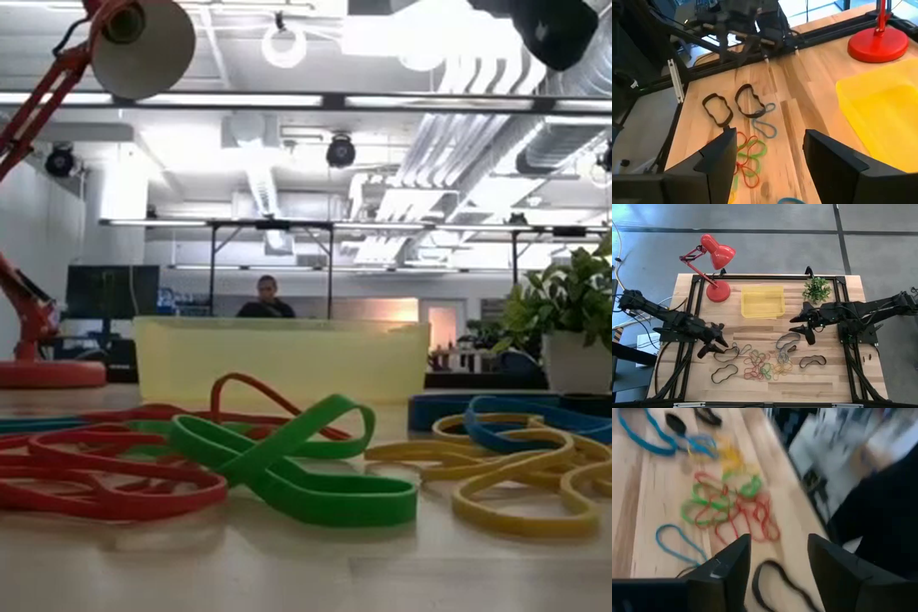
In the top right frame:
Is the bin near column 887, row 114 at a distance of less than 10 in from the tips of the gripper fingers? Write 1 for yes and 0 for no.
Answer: 0
